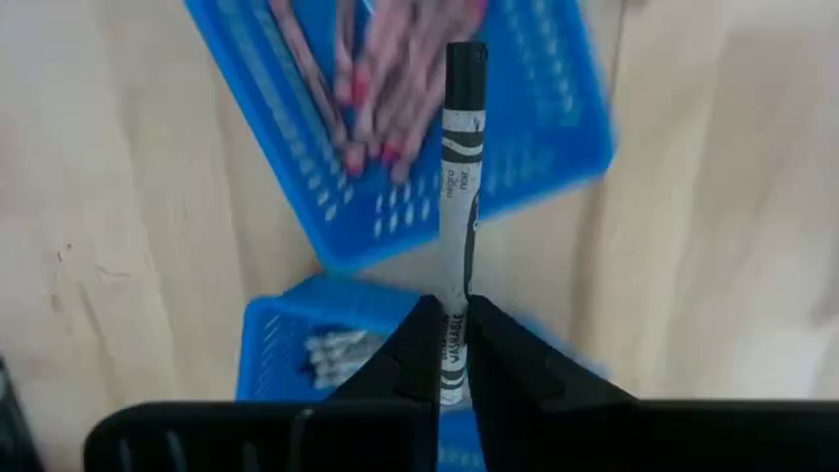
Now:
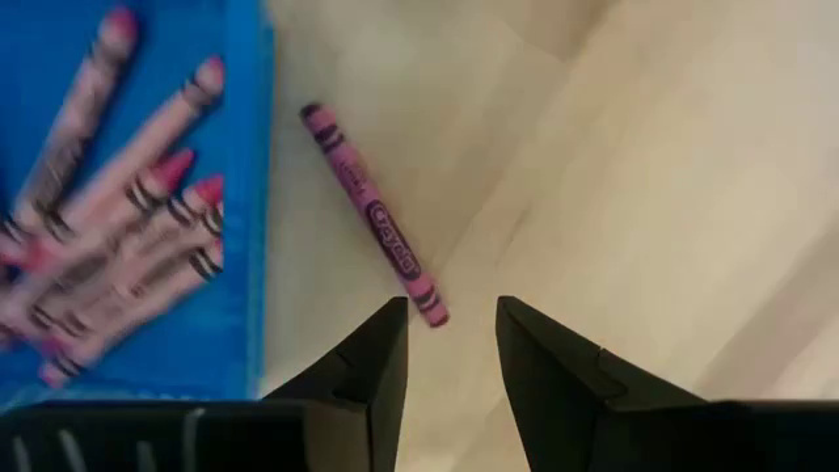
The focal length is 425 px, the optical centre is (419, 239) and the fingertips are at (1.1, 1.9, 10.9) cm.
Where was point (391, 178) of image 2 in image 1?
out of view
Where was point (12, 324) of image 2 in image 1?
[366, 139]
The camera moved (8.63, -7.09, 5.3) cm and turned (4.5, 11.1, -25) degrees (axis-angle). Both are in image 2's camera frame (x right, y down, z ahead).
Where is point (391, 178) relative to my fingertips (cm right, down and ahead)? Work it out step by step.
Match in image 1: out of view, so can't triangulate
Depth ≈ 13.8 cm
Right of the camera = (x − centre x) × depth ÷ focal length = (391 − 419) × 13.8 ÷ 425 = -0.9 cm
Down from the camera = (y − centre y) × depth ÷ focal length = (178 − 239) × 13.8 ÷ 425 = -2.0 cm
Offset = (right, down, depth) − fingertips = (-0.9, -2.0, 13.8) − (1.1, 1.9, 10.9) = (-2.0, -3.9, 2.9) cm
Would the fingertips close on that exact spot? no
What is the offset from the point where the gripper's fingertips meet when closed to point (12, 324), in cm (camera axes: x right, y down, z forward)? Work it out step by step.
Match in image 1: (366, 139)
Lens distortion: small
Corrected for the turn = (366, 139) rotated by (-4.5, -11.1, 25) degrees = (325, 139)
Parallax in x = 325 − 12 = 313 px
Pixels from centre = 325 − 419 = -94 px
Depth = (focal length × move right − pixels from centre × move ahead) ÷ parallax = (425 × 8.63 − (-94) × 5.3) ÷ 313 = (3667.75 − (-498.2)) ÷ 313 = 4165.95 ÷ 313 = 13.3 cm
Right of the camera ≈ -12.9 cm
Down from the camera ≈ 2.7 cm
Offset = (right, down, depth) − fingertips = (-12.9, 2.7, 13.3) − (1.1, 1.9, 10.9) = (-14.0, 0.8, 2.4) cm
Would the fingertips close on that exact spot? no
